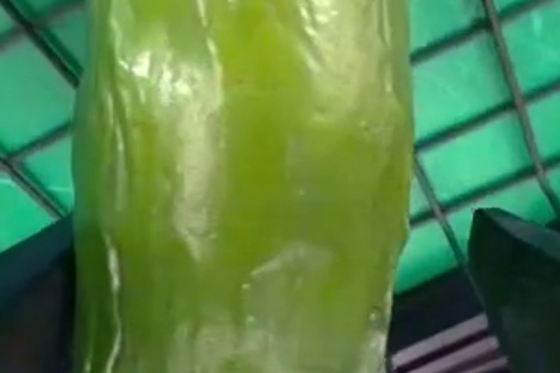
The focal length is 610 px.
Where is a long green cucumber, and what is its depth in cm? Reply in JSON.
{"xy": [240, 127], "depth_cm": 7.6}
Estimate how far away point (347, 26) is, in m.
0.076
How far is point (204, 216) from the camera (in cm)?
7.7
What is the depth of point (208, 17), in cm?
7.3
